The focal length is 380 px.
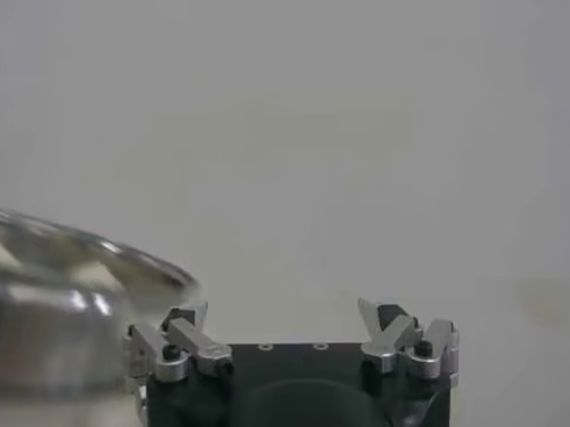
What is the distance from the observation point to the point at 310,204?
67.4cm

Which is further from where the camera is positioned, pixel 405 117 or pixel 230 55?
pixel 230 55

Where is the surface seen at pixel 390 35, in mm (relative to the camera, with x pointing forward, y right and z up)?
(695, 187, 318)

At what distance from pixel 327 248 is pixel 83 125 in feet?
1.940

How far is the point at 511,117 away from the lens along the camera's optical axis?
62.3 centimetres

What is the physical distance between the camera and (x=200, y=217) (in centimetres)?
71.6

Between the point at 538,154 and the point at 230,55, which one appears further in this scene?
the point at 230,55

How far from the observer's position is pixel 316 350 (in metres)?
0.162

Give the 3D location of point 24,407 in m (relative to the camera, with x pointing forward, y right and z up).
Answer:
(0.212, -0.153, -0.114)

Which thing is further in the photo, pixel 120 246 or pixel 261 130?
pixel 261 130

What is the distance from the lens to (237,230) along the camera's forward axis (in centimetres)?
69.6

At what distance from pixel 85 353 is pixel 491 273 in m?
0.562

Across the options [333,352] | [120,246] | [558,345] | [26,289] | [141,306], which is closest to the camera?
[333,352]

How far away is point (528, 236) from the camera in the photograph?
23.03 inches

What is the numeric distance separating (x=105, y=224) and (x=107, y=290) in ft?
1.879

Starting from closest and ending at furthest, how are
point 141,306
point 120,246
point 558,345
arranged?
1. point 141,306
2. point 120,246
3. point 558,345

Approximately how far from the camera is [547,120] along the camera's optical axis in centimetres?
61.1

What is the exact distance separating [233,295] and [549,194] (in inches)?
20.70

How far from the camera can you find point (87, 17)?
0.854 meters

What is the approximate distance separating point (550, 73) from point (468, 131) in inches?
5.88

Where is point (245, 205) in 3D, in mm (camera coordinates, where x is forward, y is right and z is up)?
(700, -74, 14)

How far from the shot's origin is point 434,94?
659mm

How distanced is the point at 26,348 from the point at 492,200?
24.59 inches
